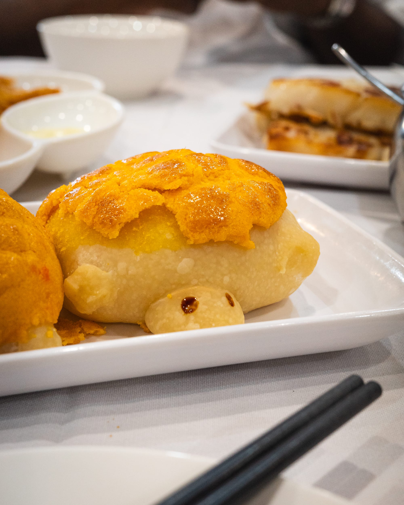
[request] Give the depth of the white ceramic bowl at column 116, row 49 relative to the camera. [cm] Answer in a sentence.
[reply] The white ceramic bowl at column 116, row 49 appears at a camera distance of 48.6 centimetres.
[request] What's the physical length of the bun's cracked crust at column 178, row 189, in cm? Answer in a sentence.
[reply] Measured end to end, the bun's cracked crust at column 178, row 189 is approximately 7.6 centimetres.
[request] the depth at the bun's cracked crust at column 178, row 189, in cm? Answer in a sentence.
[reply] The depth of the bun's cracked crust at column 178, row 189 is 21.8 centimetres.
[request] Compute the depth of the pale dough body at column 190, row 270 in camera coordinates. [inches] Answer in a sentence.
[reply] Seen from the camera, the pale dough body at column 190, row 270 lies at a depth of 8.4 inches.
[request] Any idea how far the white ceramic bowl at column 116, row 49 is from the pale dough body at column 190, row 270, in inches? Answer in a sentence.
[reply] A straight line from the white ceramic bowl at column 116, row 49 to the pale dough body at column 190, row 270 would be 12.5 inches long.
